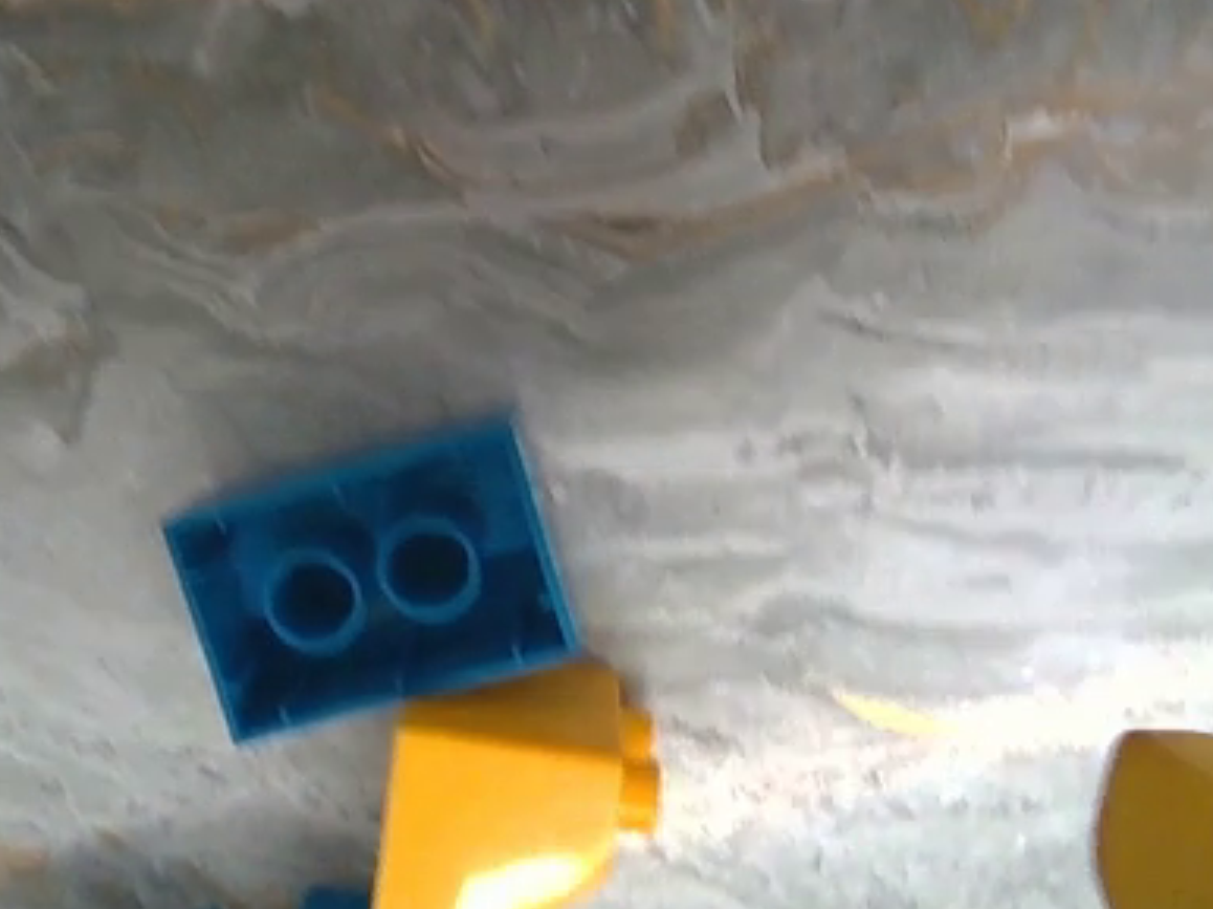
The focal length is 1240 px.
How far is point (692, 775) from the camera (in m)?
0.183
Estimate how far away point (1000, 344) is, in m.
0.174
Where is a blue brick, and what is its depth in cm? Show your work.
Position in the image: (372, 577)
Edge pixels: (335, 462), (404, 700)
Span in pixels = sqrt((404 - 335)^2 + (700 - 462)^2) = 248 px
True span: about 3.2 cm
Depth = focal length * true span / span in pixels = 1240 * 3.2 / 248 = 16.0 cm
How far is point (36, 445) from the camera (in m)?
0.185
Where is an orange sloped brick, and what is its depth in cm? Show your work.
Position in the image: (510, 816)
Edge pixels: (384, 817), (658, 817)
Span in pixels = 658 - 384 = 274 px
True span: about 3.5 cm
Depth = focal length * true span / span in pixels = 1240 * 3.5 / 274 = 15.8 cm
